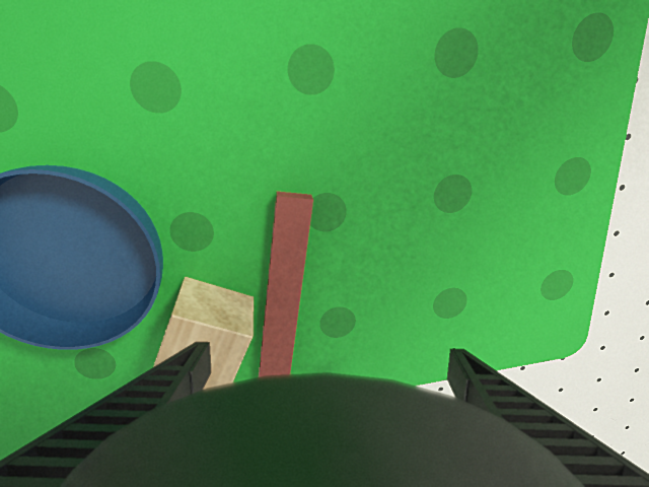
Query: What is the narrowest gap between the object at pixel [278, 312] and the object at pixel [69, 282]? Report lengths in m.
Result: 0.036 metres
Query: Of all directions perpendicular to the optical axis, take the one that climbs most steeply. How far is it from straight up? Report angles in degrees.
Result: 65 degrees
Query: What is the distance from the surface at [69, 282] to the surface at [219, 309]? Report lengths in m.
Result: 0.053 metres
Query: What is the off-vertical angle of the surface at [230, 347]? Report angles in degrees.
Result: 90 degrees
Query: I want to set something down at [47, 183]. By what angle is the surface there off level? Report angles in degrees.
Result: 0 degrees
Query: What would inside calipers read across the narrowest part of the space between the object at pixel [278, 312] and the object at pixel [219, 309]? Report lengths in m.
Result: 0.005 metres
